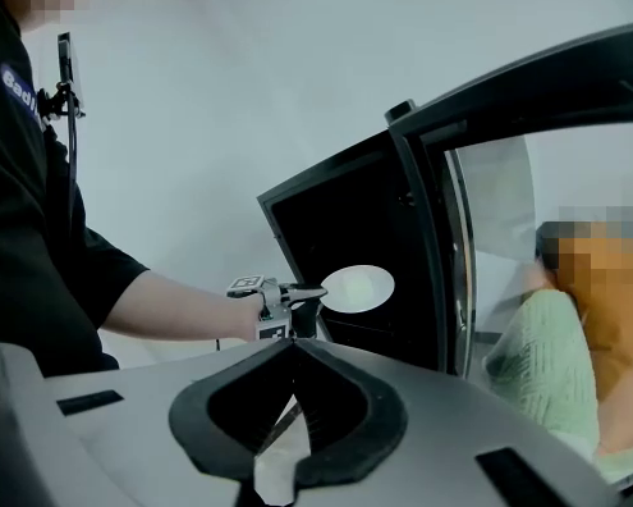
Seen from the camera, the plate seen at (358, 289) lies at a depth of 0.392m.
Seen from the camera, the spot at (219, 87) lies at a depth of 0.641m.
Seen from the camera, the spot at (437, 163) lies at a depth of 0.157m.
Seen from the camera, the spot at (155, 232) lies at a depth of 0.531m.
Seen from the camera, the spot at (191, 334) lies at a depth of 0.255m.
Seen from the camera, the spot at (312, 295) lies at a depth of 0.373m.
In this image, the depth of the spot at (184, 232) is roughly 0.599m.
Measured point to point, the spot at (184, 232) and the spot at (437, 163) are 0.735m apart.
